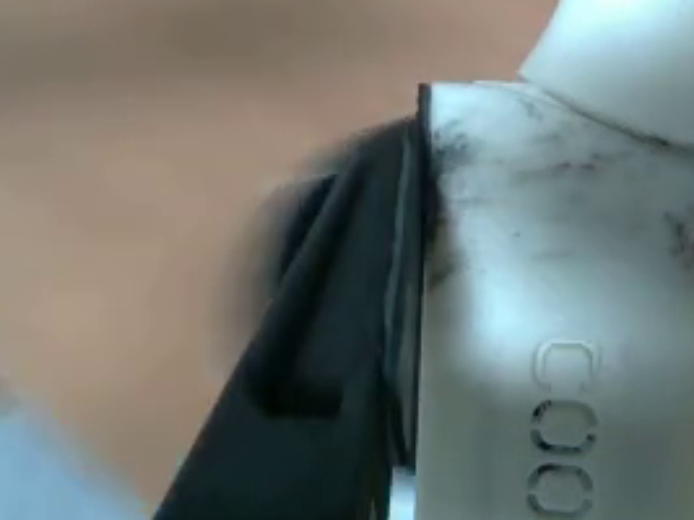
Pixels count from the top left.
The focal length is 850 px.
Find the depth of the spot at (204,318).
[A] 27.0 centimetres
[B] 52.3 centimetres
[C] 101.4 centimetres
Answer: B
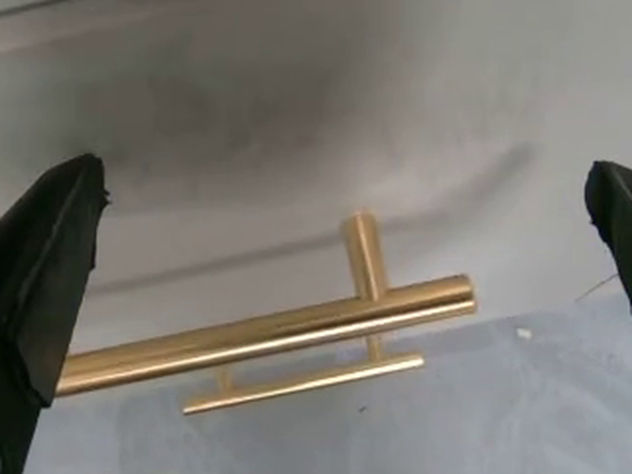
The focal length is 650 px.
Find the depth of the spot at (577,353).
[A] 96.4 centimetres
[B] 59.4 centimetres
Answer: B
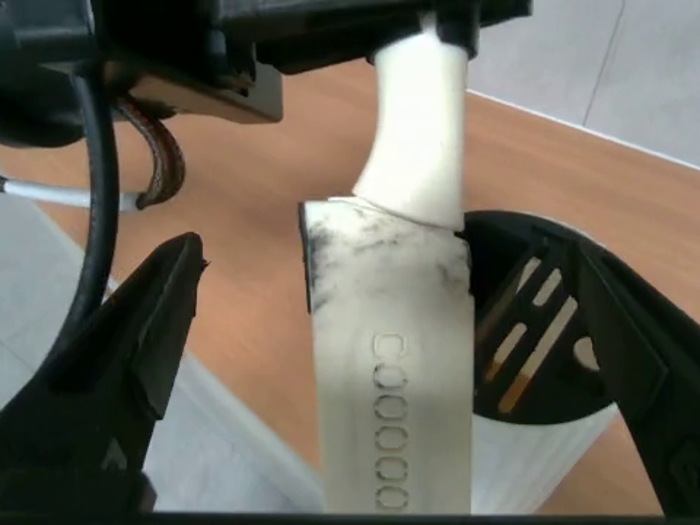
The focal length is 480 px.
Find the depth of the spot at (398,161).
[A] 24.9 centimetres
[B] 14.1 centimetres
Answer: B
